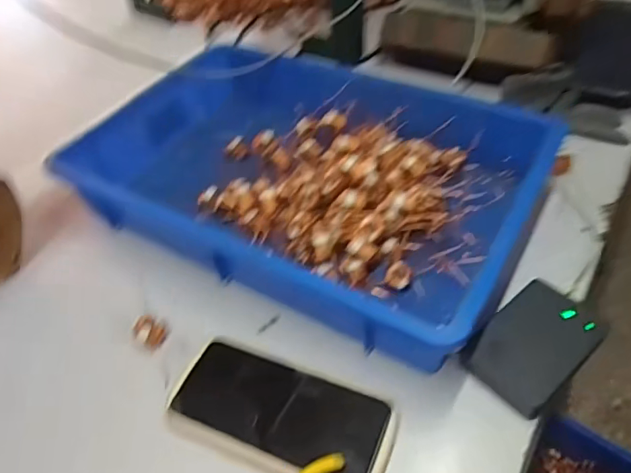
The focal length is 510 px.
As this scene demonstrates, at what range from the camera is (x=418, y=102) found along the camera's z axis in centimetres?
54.3

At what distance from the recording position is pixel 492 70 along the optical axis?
0.60 m

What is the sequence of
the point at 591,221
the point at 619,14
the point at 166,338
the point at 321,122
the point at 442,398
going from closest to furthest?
the point at 442,398
the point at 166,338
the point at 591,221
the point at 321,122
the point at 619,14

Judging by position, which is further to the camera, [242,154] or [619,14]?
[619,14]

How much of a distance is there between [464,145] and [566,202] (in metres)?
0.12

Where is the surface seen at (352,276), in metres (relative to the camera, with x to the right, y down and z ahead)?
(0.033, 0.035, 0.451)

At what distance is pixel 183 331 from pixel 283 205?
0.15 metres

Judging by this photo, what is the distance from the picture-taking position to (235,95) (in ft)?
2.04

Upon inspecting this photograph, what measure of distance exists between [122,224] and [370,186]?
264 millimetres

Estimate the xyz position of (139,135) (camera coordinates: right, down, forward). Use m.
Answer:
(-0.203, -0.117, 0.585)

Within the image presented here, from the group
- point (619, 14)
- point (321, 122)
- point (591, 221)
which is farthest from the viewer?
point (619, 14)

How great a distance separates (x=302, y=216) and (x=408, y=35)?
0.37m

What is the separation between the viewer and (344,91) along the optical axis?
0.56 metres

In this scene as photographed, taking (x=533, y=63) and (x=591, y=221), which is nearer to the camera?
(x=591, y=221)

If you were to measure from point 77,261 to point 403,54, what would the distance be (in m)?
0.49

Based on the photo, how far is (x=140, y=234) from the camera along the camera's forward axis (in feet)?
1.72

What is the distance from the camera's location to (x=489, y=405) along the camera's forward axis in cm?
37.2

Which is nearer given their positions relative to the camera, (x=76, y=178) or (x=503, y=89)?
(x=76, y=178)

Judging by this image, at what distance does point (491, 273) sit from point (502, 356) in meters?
0.07

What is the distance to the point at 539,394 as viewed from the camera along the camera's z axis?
0.36 meters

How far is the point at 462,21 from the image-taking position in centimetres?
62.3

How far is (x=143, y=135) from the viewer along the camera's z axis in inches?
23.15

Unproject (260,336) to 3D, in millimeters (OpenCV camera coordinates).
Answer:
(-47, 86, 438)
